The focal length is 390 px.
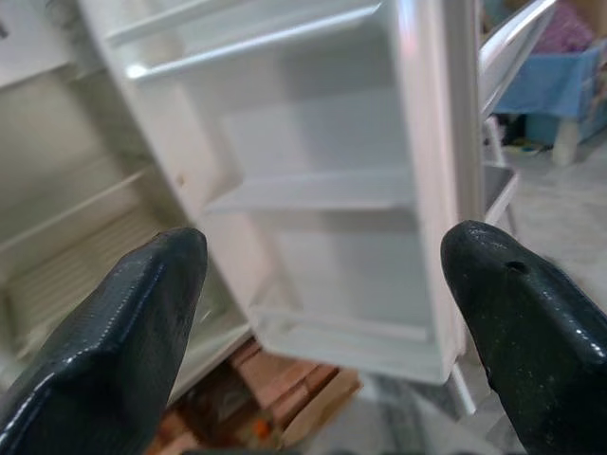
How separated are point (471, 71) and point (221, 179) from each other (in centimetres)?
35.8

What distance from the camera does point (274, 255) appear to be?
2.181 ft

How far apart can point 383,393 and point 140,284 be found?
950 mm

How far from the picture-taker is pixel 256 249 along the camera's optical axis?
641mm

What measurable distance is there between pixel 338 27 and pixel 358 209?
7.82 inches

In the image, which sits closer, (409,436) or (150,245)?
(150,245)

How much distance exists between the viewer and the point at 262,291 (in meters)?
0.68

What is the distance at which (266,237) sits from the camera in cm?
63.8

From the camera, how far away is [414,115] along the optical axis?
359mm

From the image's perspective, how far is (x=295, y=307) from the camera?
71.0 cm

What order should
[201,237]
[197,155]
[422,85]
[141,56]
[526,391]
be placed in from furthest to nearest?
[197,155]
[141,56]
[422,85]
[201,237]
[526,391]

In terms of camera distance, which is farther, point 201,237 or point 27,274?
point 27,274

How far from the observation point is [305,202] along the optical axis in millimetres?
503

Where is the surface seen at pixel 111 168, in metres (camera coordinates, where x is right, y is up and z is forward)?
(-0.451, 0.137, 0.898)

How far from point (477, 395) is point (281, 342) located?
1.540ft

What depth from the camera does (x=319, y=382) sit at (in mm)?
875

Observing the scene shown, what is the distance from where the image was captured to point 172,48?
0.45m

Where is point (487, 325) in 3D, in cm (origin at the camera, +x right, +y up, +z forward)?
(3.9, -2.1, 8.2)

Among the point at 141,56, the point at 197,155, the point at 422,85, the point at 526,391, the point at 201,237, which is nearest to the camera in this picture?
the point at 526,391

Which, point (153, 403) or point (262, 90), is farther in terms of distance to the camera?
point (262, 90)

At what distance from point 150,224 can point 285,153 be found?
466 millimetres

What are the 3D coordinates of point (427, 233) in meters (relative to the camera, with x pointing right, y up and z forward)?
(0.134, -0.007, 0.428)
